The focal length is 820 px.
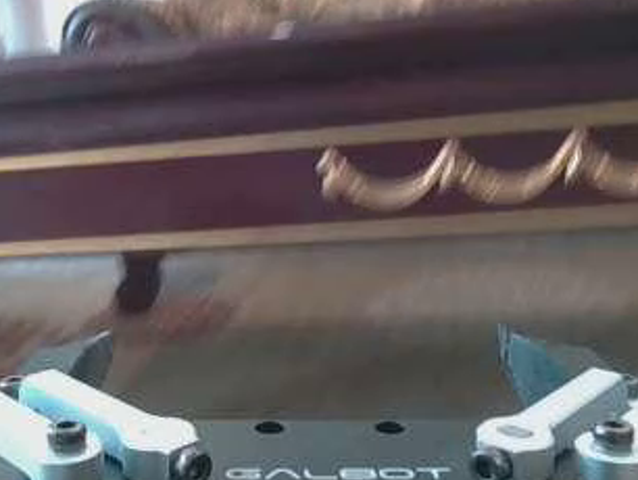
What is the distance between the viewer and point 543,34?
68.8 centimetres

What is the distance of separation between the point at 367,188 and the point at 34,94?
0.339 meters

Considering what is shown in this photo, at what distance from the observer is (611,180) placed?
73.3 centimetres

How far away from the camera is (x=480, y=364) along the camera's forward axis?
4.069ft

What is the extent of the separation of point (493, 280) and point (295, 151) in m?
0.936

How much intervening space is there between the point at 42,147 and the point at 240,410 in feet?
1.651

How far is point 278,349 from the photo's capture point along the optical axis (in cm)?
137.1

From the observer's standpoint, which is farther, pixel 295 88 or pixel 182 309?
pixel 182 309

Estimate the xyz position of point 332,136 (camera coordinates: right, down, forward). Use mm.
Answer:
(12, -97, 759)

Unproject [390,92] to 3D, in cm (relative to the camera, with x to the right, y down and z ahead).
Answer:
(6.5, -13.4, 73.7)

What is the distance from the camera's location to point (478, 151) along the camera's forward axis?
0.743 meters

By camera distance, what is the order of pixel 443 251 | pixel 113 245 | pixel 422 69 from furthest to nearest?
1. pixel 443 251
2. pixel 113 245
3. pixel 422 69

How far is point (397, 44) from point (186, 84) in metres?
0.201

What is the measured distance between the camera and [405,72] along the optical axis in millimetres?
728

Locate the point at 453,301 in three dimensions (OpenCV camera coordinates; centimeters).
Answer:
(24.4, 11.0, 153.0)

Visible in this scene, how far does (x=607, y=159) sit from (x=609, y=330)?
649 millimetres

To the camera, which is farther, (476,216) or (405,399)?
(405,399)

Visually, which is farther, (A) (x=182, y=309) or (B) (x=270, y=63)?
(A) (x=182, y=309)

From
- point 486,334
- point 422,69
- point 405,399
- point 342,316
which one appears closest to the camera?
point 422,69

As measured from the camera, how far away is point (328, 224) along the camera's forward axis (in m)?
0.788

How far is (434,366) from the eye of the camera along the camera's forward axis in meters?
1.247

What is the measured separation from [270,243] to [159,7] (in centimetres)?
134.1

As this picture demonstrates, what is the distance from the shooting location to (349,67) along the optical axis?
28.71 inches
